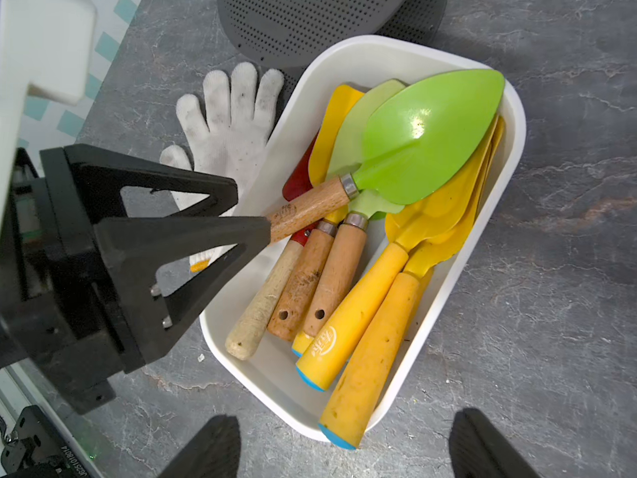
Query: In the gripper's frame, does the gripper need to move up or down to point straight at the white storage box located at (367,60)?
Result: Go up.
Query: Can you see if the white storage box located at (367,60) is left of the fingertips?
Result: no
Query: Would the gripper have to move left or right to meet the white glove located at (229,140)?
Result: Pretty sure it's left.
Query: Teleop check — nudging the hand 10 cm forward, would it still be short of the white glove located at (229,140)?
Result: yes
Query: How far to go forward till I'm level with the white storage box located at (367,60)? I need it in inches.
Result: 8.8 in ahead.
